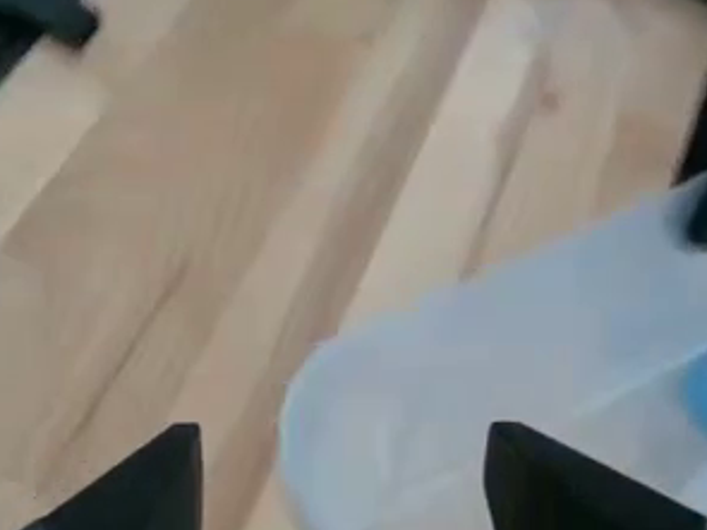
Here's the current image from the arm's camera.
Query: Give me the depth of point (432, 188).
Result: I'd say 38.8 cm.
Query: How much distance separates the camera from point (619, 519)?
Result: The depth is 7.5 cm.
Query: distance point (152, 430) and point (228, 92)
Result: Roughly 17.2 cm.
Query: Order point (701, 166) and point (348, 276) by distance to the camera: which is closest?
Result: Point (701, 166).
